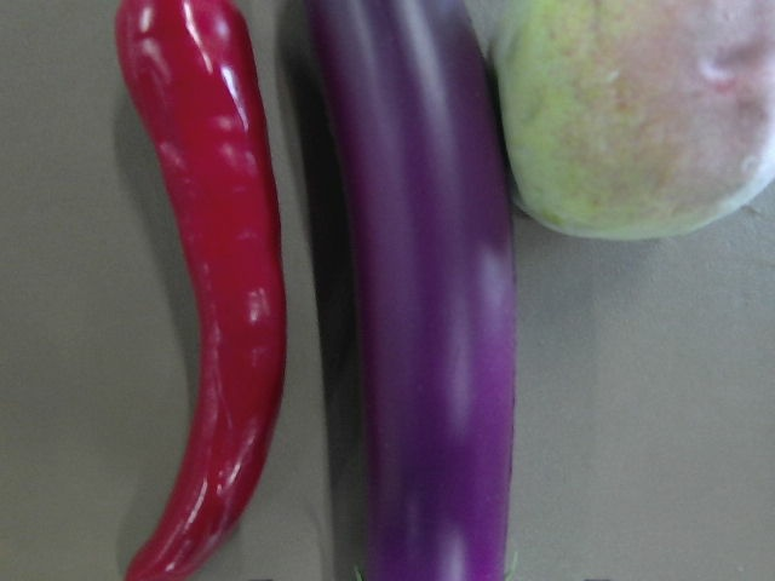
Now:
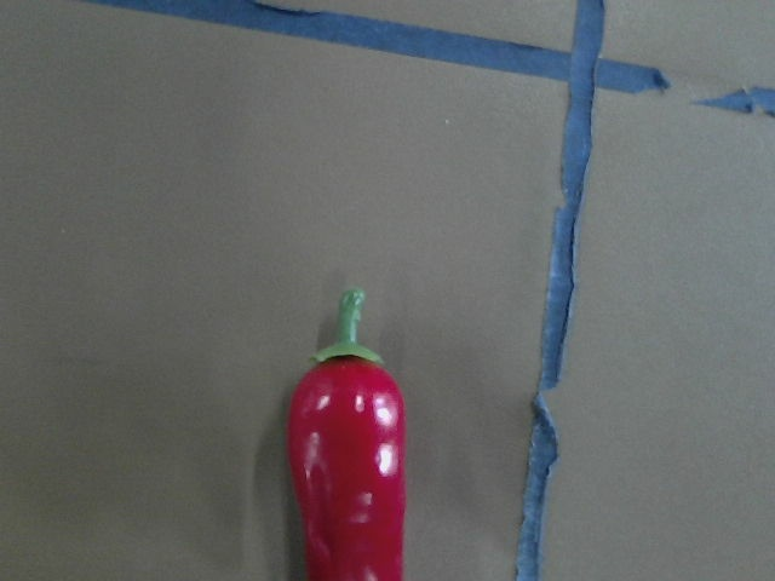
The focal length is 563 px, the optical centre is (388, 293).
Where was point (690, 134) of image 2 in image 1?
out of view
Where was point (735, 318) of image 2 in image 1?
out of view
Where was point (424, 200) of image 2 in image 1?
out of view
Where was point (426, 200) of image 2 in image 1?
out of view
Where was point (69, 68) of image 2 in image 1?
out of view
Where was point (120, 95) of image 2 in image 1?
out of view
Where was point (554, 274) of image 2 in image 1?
out of view
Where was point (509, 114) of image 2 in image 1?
out of view
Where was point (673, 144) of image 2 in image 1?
out of view
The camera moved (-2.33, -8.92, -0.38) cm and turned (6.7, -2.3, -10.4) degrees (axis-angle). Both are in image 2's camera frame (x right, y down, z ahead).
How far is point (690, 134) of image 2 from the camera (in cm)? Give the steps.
Match in image 1: out of view, so can't triangulate
Depth by eye ≈ 18.9 cm
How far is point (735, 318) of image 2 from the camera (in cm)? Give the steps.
Match in image 1: out of view, so can't triangulate
Depth by eye ≈ 18.5 cm
